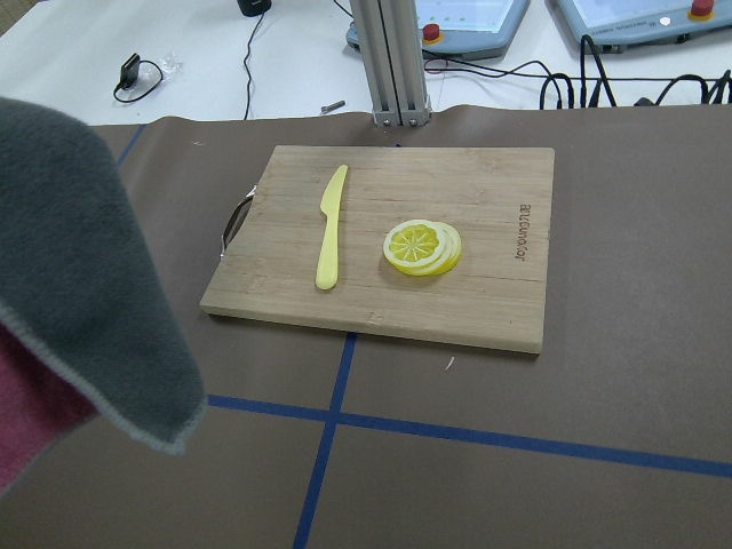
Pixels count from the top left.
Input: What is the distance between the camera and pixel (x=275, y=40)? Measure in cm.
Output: Roughly 106.2 centimetres from the viewpoint.
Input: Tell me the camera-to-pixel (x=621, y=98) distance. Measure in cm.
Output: 72.4 centimetres, roughly.
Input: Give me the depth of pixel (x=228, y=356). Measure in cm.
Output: Somewhere near 50.6 centimetres.
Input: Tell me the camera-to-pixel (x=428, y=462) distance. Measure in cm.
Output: Close to 41.0 centimetres.
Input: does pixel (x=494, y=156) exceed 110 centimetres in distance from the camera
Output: No
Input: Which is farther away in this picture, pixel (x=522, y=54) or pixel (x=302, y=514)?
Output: The farther one is pixel (x=522, y=54).
